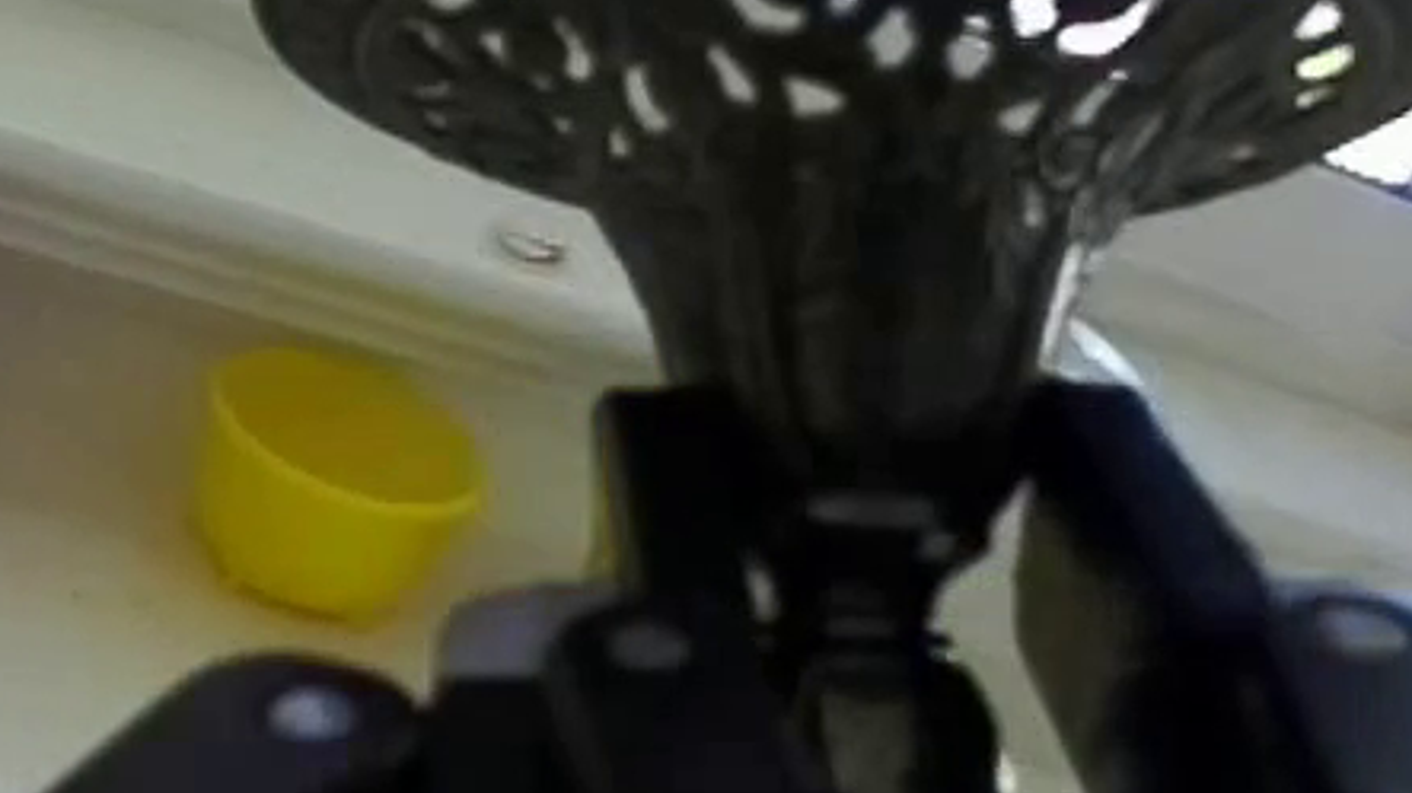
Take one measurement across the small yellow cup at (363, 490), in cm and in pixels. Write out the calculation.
Actual span ≈ 5.8 cm
Edge pixels: (193, 459), (481, 512)
Apparent span = √((481 − 193)² + (512 − 459)²) = 293 px
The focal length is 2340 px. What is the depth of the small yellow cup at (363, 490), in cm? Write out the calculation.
Distance = focal length × actual span ÷ apparent span = 2340 × 5.8 ÷ 293 = 46.3 cm
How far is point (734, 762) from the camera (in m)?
0.11
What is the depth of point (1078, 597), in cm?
15.2
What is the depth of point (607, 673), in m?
0.12
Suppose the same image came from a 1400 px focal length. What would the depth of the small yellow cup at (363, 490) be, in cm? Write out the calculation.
Distance = focal length × actual span ÷ apparent span = 1400 × 5.8 ÷ 293 = 27.7 cm
